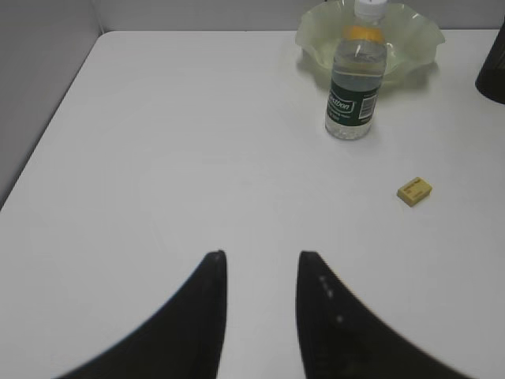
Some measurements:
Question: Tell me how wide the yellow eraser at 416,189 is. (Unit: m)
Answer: 0.024

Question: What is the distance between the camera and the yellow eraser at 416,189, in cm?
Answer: 43.1

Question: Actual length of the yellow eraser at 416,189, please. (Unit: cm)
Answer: 3.4

